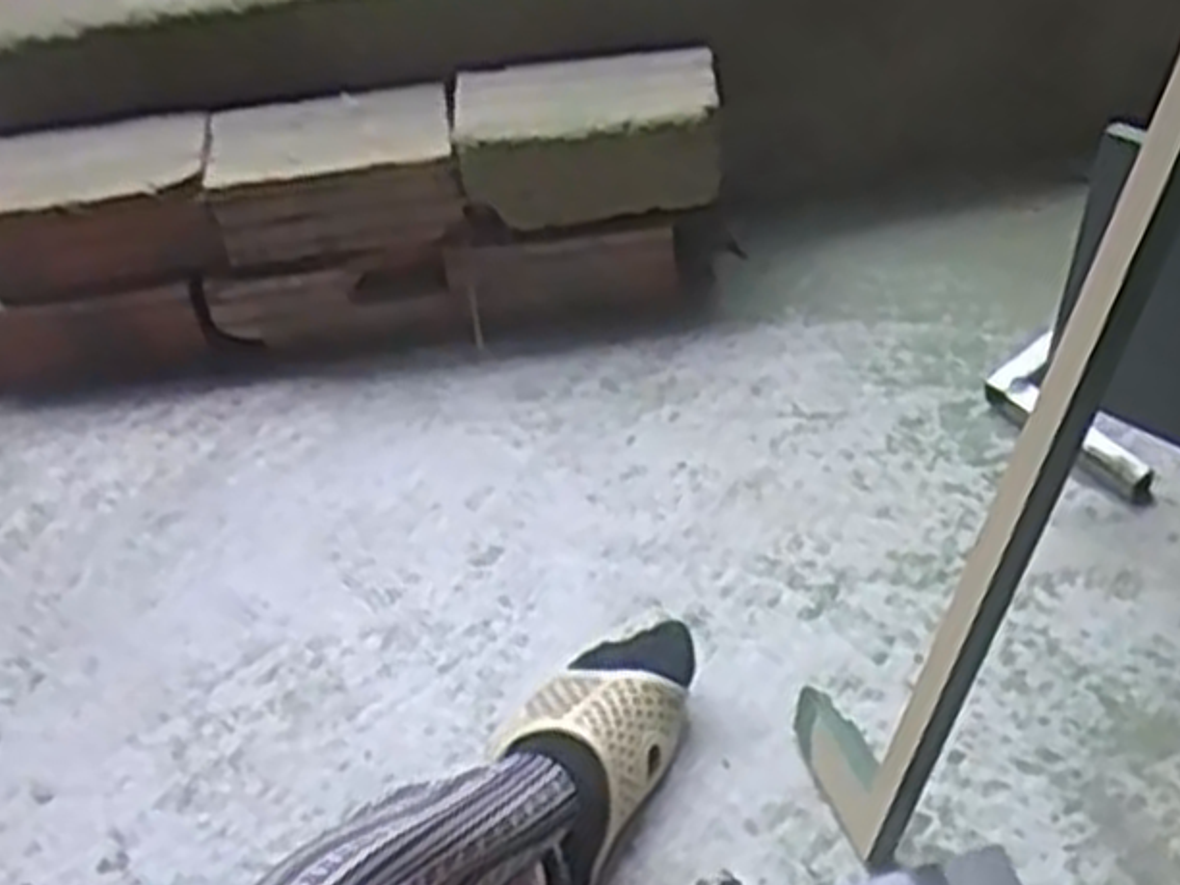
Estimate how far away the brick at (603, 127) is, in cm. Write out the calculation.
Edges: (456, 156), (719, 127)
Real span ≈ 19.1 cm
Apparent span = √((719 - 456)² + (156 - 127)²) = 265 px
Focal length ≈ 1460 px
Depth = focal length × real span / apparent span = 1460 × 19.1 / 265 = 105.2 cm
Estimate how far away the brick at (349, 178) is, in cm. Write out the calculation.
Edges: (205, 195), (452, 161)
Real span ≈ 18.0 cm
Apparent span = √((452 - 205)² + (195 - 161)²) = 249 px
Depth = focal length × real span / apparent span = 1460 × 18.0 / 249 = 105.5 cm
